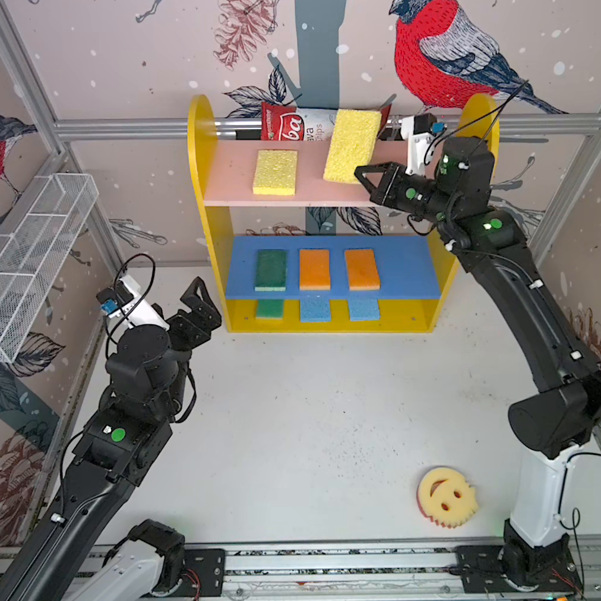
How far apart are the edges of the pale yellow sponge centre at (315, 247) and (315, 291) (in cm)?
12.3
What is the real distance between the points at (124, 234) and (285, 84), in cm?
60.8
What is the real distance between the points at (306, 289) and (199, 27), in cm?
56.2
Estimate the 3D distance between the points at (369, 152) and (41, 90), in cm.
68.5
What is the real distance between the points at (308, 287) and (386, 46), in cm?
51.5
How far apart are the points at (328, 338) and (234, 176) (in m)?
0.455
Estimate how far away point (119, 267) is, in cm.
125.8
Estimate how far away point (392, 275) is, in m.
0.990
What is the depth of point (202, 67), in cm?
88.2
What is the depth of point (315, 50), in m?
0.862
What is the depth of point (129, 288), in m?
0.569
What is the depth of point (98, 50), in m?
0.853
